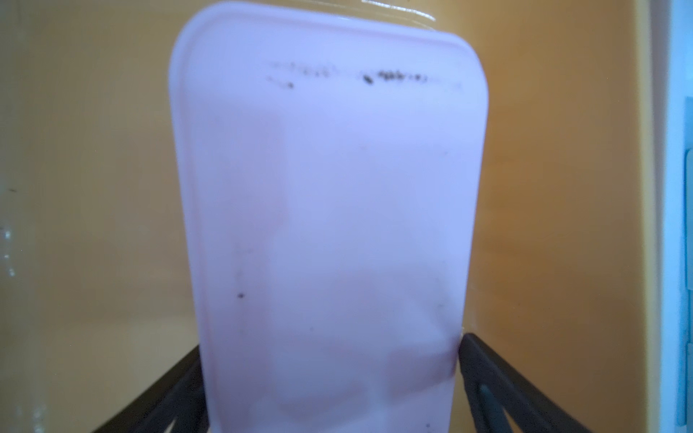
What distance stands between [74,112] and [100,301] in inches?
2.71

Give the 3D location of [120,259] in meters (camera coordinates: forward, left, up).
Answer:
(0.098, 0.090, -0.019)

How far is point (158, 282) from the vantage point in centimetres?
10.2

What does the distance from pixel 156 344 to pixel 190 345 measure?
0.043ft

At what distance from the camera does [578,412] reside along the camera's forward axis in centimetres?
9.9

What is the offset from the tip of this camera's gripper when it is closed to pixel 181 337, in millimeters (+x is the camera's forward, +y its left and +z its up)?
(10, 71, -1)

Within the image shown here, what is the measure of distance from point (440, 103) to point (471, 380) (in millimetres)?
90

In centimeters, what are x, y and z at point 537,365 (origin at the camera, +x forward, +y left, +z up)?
(11.1, -9.0, -6.7)

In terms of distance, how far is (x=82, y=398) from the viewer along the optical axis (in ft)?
0.32

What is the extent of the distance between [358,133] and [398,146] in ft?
0.04

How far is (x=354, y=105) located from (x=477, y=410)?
0.338 ft

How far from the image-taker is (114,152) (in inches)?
3.73

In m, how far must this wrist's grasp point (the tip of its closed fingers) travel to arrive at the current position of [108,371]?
0.10

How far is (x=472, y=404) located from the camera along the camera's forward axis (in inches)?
3.46

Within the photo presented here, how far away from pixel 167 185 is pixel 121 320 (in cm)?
5.5

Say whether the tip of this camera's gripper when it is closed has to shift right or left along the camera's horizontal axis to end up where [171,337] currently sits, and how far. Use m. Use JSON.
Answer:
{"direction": "left", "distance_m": 0.074}

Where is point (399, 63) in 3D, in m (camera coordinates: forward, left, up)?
(0.063, -0.014, 0.036)

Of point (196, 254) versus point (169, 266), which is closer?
point (196, 254)

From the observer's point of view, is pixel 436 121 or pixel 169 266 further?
pixel 169 266

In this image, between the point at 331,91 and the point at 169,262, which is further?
the point at 169,262

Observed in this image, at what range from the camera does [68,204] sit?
0.09 metres

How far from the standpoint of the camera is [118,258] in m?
0.10

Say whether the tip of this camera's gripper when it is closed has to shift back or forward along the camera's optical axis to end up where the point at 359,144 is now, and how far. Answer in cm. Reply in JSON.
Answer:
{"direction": "back", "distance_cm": 3.2}

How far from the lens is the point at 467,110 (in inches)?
2.67

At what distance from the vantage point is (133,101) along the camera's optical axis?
95 millimetres
